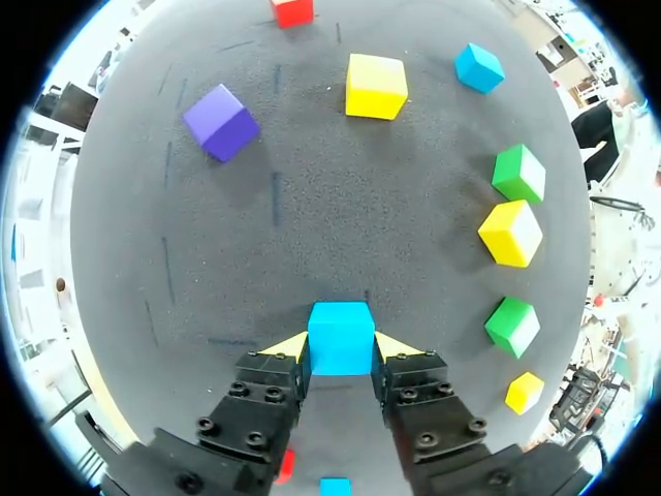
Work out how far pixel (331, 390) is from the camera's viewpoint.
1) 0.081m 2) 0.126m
2) 0.126m
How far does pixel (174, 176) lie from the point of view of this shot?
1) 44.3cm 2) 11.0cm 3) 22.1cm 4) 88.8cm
2) 11.0cm
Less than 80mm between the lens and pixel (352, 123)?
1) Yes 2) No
2) No
